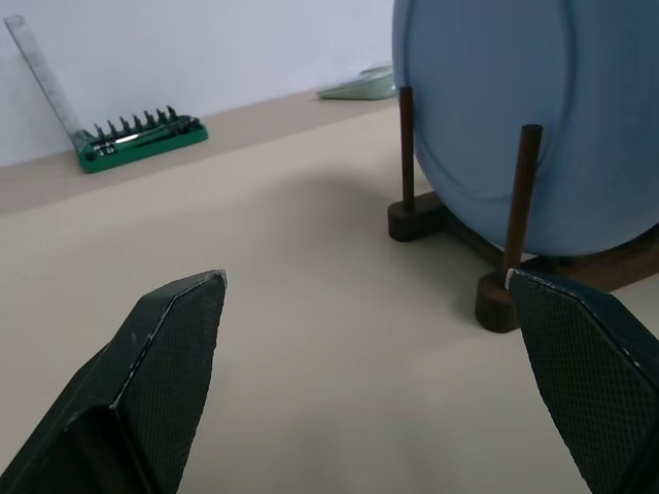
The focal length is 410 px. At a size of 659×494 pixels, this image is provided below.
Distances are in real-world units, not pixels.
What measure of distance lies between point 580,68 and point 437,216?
0.14 m

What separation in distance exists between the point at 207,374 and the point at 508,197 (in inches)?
5.79

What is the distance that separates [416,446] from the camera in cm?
13.7

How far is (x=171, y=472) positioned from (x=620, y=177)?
15.9 cm

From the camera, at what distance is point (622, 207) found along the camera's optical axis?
147 millimetres

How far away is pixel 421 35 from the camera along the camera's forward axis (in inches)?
7.94

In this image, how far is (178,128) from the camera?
509mm

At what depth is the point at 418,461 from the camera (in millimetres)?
132

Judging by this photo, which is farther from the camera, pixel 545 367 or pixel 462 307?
pixel 462 307

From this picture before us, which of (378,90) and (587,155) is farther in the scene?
(378,90)

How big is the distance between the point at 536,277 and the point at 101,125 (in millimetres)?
612

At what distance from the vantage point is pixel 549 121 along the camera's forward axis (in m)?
0.14

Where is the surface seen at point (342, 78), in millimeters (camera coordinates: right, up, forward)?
(22, 290, 688)

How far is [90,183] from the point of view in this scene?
1.431 feet

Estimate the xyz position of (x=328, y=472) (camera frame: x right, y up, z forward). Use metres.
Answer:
(0.000, -0.074, 0.133)

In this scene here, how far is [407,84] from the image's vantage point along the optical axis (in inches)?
8.86

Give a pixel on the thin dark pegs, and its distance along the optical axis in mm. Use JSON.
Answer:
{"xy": [520, 211], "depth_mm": 166}

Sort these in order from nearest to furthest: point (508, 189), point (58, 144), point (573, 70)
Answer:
point (573, 70) → point (508, 189) → point (58, 144)
